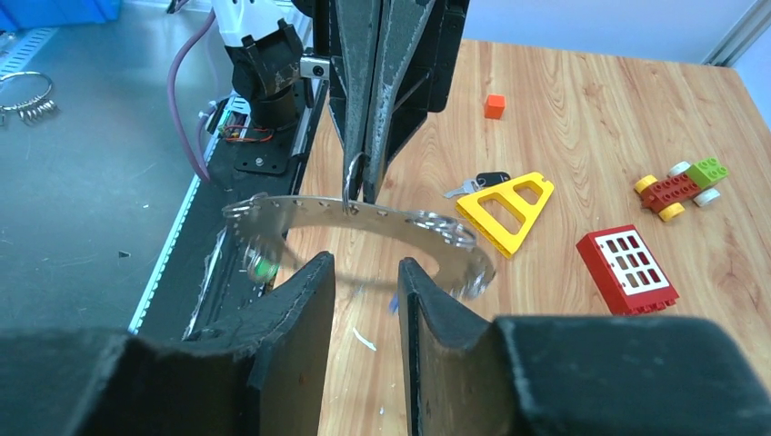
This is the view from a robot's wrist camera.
what's the x/y/z offset of the key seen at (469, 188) from the fingertips in centimetres? camera axes: x right, y down, z forward
=> 12.5, -5.5, 37.8
